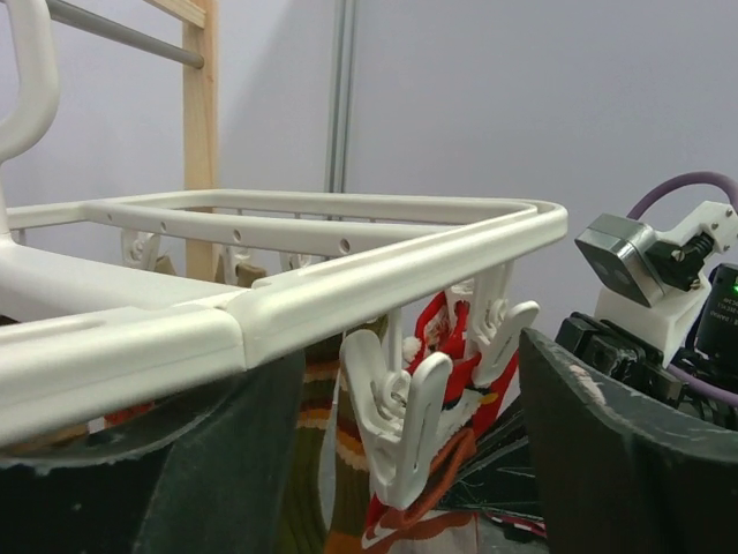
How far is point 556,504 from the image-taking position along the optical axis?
104 mm

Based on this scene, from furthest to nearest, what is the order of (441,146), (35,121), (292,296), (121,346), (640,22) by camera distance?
(441,146)
(640,22)
(35,121)
(292,296)
(121,346)

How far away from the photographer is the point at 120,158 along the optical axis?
55.7cm

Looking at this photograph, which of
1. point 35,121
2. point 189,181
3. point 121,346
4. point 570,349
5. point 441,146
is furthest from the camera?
point 441,146

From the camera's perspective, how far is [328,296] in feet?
0.382

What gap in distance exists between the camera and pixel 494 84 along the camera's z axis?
0.751 metres

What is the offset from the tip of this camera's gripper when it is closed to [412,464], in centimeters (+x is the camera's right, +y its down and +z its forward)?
(0.3, 4.4, 1.9)

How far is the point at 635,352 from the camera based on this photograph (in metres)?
0.233

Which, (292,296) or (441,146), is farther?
(441,146)

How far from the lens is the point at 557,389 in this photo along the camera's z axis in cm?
10.2

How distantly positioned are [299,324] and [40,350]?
0.045m

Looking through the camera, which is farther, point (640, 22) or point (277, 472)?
point (640, 22)

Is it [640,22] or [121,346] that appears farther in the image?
[640,22]

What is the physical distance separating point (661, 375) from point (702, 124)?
579 mm

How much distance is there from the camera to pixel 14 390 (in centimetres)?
7.7

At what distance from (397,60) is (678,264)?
27.06 inches

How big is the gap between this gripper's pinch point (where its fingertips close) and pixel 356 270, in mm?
33

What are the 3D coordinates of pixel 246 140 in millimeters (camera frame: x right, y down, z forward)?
(-179, -201, 754)

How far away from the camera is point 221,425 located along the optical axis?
0.088 m

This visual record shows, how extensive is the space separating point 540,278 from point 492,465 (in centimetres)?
60.2

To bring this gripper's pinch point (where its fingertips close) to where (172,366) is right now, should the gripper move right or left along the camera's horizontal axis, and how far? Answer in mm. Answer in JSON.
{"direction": "left", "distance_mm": 46}

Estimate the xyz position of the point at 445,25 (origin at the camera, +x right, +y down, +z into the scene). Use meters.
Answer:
(0.120, -0.390, 0.764)

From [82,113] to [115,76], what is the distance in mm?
54

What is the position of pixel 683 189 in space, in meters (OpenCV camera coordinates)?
(0.442, -0.123, 0.660)

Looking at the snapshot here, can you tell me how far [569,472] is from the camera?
0.310 feet

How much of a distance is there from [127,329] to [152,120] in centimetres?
55.8

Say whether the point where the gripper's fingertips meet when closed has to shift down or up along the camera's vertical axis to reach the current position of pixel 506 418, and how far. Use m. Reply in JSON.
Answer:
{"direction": "down", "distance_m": 0.057}
